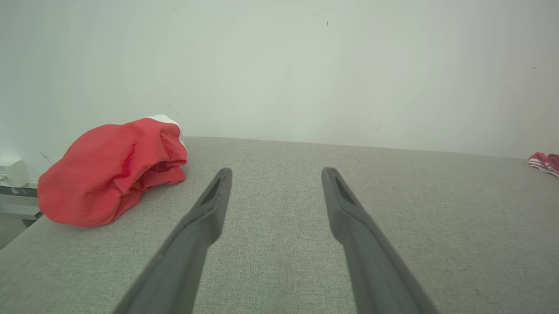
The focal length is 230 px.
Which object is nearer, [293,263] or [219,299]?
[219,299]

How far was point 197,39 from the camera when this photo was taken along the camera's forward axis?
0.537 metres

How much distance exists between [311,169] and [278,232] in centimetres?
14.4

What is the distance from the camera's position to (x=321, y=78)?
57.8 centimetres

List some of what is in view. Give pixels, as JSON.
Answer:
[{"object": "white box", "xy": [6, 170]}]

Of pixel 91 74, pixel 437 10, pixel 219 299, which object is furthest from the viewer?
pixel 91 74

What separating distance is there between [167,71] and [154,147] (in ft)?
1.296

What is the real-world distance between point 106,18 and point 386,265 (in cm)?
73.3

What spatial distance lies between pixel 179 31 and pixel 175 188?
1.378ft

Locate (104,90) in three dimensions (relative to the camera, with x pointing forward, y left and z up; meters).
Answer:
(0.588, 0.477, 0.182)

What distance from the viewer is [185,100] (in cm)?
60.2

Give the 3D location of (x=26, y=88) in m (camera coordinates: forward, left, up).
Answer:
(0.581, 0.717, 0.195)

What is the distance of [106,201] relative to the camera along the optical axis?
9.73 inches

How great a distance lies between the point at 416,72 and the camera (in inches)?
22.55

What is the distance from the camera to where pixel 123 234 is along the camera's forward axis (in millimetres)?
243

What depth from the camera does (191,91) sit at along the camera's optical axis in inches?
23.30

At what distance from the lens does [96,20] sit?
1.684 ft

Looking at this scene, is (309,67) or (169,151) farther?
(309,67)
